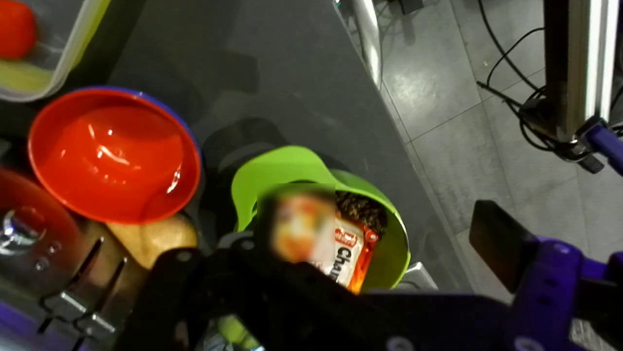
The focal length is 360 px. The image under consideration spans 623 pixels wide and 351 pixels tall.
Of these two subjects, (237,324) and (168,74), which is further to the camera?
(237,324)

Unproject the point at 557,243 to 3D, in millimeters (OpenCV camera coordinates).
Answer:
(80, 22, 116)

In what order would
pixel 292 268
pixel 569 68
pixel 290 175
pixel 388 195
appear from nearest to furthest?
pixel 292 268 < pixel 290 175 < pixel 569 68 < pixel 388 195

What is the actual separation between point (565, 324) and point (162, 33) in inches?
13.73

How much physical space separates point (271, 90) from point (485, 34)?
1373 mm

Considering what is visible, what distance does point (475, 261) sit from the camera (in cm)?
214.4

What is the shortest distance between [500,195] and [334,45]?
1866mm

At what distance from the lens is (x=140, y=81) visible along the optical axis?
0.34m

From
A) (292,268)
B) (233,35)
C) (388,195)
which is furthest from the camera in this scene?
(388,195)

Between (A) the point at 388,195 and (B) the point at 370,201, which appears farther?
(A) the point at 388,195

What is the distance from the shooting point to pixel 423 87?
4.946ft

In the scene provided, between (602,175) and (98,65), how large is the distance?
240.6 cm

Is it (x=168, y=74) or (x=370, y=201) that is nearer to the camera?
(x=168, y=74)

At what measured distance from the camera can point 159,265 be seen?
103 millimetres

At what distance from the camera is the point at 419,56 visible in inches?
56.40

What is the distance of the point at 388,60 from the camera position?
4.657ft

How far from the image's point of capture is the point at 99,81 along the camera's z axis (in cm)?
33.6

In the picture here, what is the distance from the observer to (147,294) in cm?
9.1

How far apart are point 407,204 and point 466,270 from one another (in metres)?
0.19

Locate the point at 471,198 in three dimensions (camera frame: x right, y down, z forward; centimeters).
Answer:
(84.4, 12.0, 189.3)

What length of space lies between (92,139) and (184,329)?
0.33 metres

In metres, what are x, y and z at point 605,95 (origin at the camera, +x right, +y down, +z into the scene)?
(0.297, -0.081, 0.362)

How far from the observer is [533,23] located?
4.670ft
